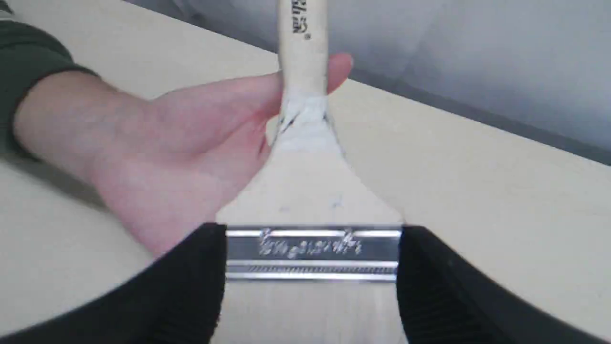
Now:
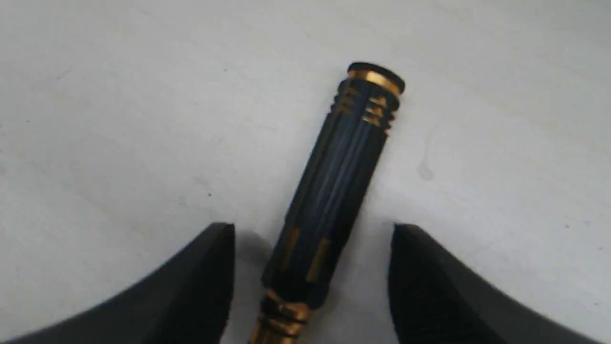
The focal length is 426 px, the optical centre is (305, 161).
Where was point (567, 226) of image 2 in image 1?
out of view
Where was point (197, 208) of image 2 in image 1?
out of view
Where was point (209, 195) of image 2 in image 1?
out of view
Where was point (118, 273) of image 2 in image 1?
out of view
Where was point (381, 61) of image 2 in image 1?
out of view
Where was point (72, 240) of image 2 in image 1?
out of view
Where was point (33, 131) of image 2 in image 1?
out of view
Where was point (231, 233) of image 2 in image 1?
on the gripper
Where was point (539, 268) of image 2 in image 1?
out of view
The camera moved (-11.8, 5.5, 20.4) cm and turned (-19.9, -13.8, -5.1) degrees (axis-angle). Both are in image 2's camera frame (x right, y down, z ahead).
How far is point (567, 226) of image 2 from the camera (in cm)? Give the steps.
Match in image 1: out of view, so can't triangulate
Depth ≈ 11.9 cm
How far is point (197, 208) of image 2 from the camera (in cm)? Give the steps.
Match in image 1: out of view, so can't triangulate
Depth ≈ 13.2 cm
